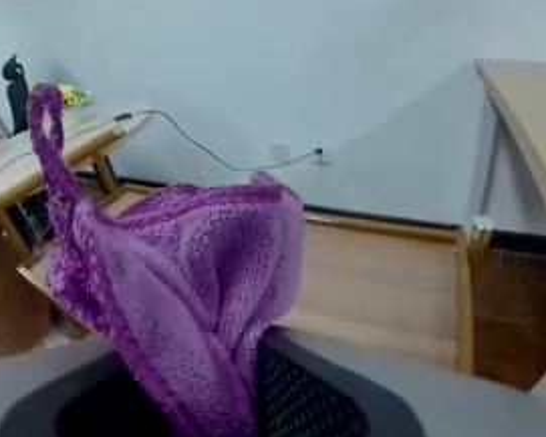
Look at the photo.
From where this photo was taken, how far away is the surface at 182,170 in cm? Roughly is fine. Answer: Along the camera's viewing axis, the surface at 182,170 is 164 centimetres out.
From where this photo was taken, how far away is the surface at 160,53 in cm? Roughly is fine. Answer: Along the camera's viewing axis, the surface at 160,53 is 123 centimetres out.
From where this photo was taken, how far away is the surface at 323,105 in cm? Roughly is fine. Answer: Along the camera's viewing axis, the surface at 323,105 is 110 centimetres out.
From where this photo was taken, how far away is the surface at 232,73 in cm? Roughly is fine. Answer: Along the camera's viewing axis, the surface at 232,73 is 116 centimetres out.
